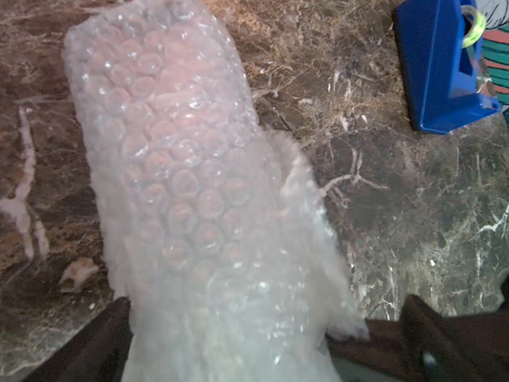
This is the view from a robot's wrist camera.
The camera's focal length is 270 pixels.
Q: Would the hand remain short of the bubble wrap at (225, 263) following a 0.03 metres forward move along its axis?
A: Nope
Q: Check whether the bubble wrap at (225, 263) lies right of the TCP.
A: Nope
